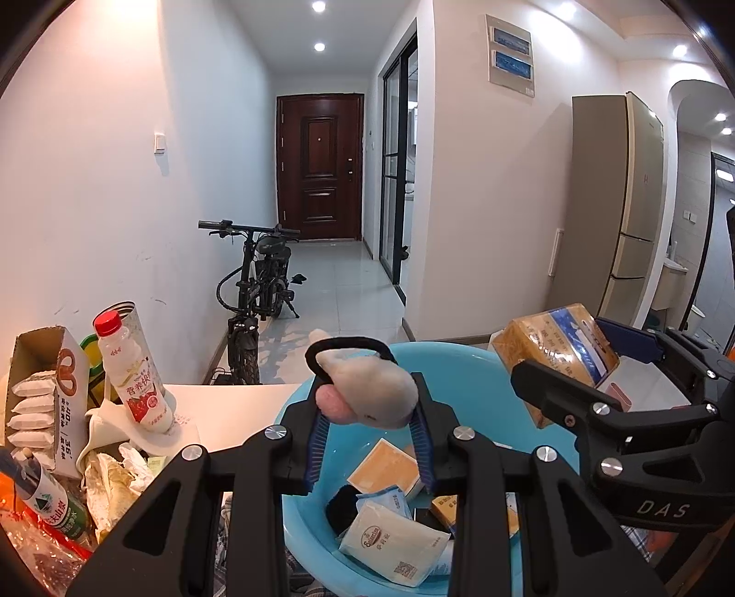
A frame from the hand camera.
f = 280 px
measured depth of the point at (211, 273):
1.53 m
direct distance the point at (444, 433)–the point at (211, 273):
1.76 m
sensor-to-point at (384, 270) distance:
3.02 m
camera range to the point at (261, 207):
2.76 m
the point at (421, 333) distance from lens:
1.70 m
